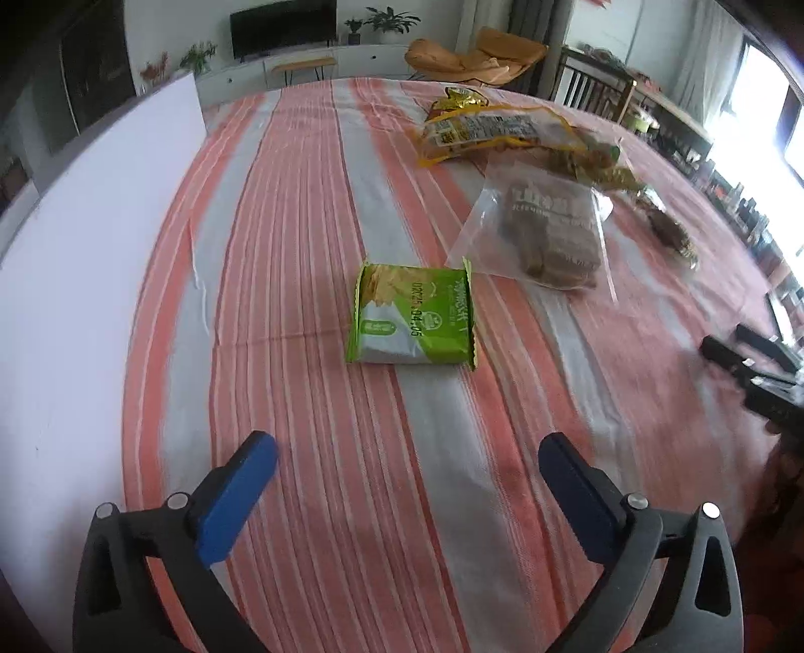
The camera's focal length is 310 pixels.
Q: What would you say the width of the small green snack packet located at (415, 316) is in inches? Return JSON.
A: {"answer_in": 2.0}
Q: closer to camera: the big yellow snack bag located at (494, 131) or the small green snack packet located at (415, 316)? Return JSON.
A: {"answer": "small green snack packet"}
Q: how far is the small green snack packet located at (415, 316) from the big yellow snack bag located at (494, 131) in real life
In inches, please. Return JSON.
A: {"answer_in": 7.6}
